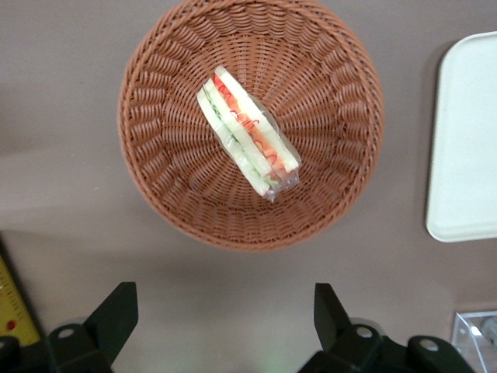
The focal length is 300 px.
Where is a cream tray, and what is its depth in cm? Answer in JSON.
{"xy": [467, 141], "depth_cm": 38.1}
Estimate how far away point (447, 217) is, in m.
0.421
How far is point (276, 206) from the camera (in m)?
0.408
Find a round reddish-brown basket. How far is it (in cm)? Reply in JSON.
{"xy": [155, 194], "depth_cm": 36.7}
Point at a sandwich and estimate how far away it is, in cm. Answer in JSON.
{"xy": [246, 134], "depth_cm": 28.7}
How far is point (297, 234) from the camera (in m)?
0.377
